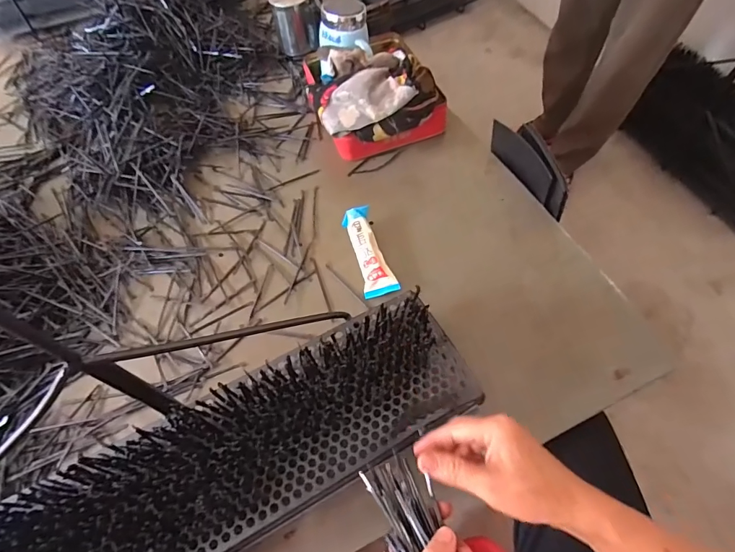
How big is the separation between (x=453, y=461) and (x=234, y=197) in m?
0.536

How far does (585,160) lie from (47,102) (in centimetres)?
144.4

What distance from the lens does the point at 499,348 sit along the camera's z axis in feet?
1.816

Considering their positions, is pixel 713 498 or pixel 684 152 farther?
pixel 684 152

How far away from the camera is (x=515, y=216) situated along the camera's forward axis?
2.086 feet

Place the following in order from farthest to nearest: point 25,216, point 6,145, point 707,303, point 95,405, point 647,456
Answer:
point 707,303, point 647,456, point 6,145, point 25,216, point 95,405

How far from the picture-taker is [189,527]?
38.9cm

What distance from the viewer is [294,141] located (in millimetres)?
757

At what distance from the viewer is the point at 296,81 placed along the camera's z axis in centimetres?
85.9

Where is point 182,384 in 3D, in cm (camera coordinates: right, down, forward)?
(-23.7, 13.8, 53.7)

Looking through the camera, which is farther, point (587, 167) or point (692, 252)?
point (587, 167)

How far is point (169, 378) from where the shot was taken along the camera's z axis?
0.539 meters

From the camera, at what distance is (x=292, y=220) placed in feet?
2.162

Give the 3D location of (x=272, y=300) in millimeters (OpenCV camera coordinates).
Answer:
(-133, 34, 588)

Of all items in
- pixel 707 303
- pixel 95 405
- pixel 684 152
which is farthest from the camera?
pixel 684 152

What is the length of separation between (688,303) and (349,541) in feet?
3.825

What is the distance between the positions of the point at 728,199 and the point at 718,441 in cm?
70.5

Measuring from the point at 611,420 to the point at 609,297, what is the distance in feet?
2.096

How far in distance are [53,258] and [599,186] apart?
54.26 inches

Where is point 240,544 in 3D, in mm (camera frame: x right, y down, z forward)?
(-116, 245, 384)

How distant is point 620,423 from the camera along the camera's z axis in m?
1.027

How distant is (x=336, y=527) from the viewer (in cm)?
47.2

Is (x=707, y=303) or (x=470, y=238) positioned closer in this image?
(x=470, y=238)
